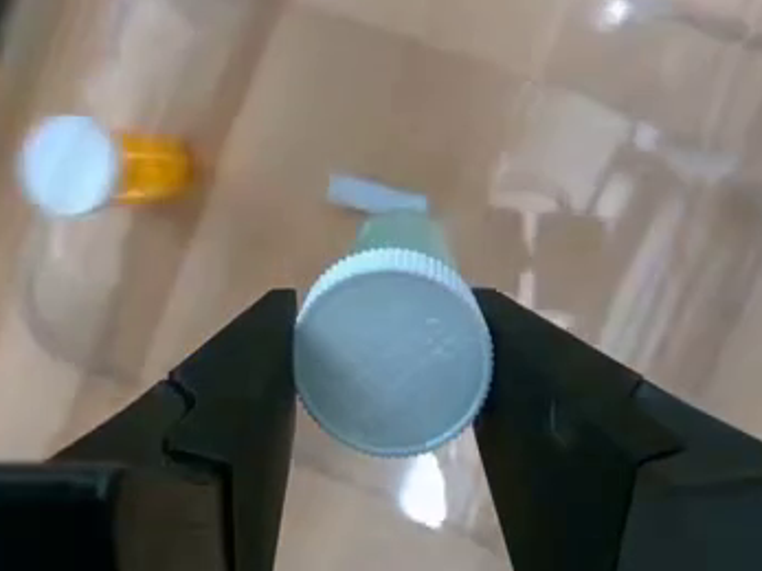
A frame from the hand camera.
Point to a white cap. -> (385, 376)
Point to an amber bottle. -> (104, 163)
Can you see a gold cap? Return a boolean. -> False
